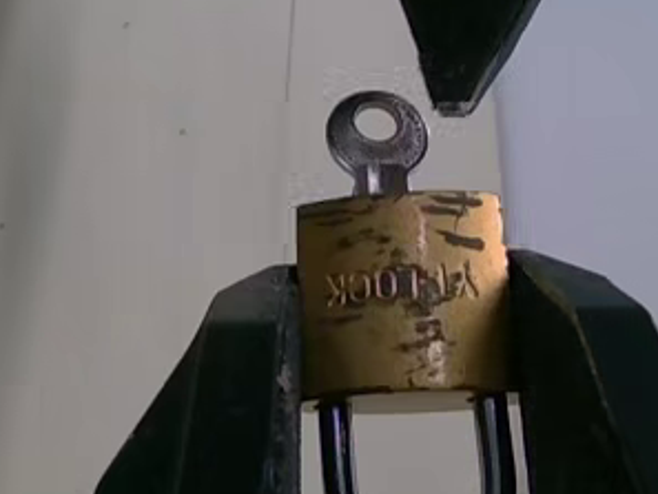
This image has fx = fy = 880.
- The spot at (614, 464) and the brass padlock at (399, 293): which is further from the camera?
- the brass padlock at (399, 293)
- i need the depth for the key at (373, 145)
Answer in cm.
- 10.7 cm
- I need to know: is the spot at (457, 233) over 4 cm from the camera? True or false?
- true
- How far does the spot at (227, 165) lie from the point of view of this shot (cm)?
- 30.9 cm
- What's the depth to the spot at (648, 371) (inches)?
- 2.9 in
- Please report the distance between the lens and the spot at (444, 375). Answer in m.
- 0.091 m
